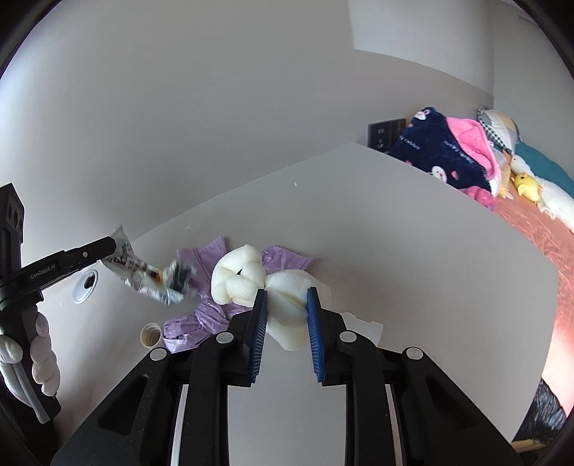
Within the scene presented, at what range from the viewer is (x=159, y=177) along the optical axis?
26.5 centimetres

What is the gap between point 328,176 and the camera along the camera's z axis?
1.119 ft

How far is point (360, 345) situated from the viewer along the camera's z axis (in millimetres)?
72

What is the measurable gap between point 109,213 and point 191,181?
136mm

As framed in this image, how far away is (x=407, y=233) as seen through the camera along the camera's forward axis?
0.766ft

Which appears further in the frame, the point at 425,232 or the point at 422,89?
the point at 422,89

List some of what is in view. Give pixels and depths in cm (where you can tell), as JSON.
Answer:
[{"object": "small white cup", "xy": [150, 335], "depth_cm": 15.3}, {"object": "wrapper", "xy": [151, 276]}]

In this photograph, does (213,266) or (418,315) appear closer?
(418,315)

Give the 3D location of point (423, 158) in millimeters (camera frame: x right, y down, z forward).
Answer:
(315, -192, 412)

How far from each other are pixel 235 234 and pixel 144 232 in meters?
0.161

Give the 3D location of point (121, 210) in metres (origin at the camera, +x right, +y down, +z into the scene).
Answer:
(-0.241, -0.045, 0.251)

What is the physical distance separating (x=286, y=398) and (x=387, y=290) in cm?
12.9

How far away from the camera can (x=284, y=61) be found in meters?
0.258

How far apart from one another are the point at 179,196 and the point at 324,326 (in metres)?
0.297

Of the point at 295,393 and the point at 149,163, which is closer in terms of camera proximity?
the point at 295,393

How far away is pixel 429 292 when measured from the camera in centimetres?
17.6

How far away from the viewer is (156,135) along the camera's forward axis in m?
0.228

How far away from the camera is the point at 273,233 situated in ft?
0.852
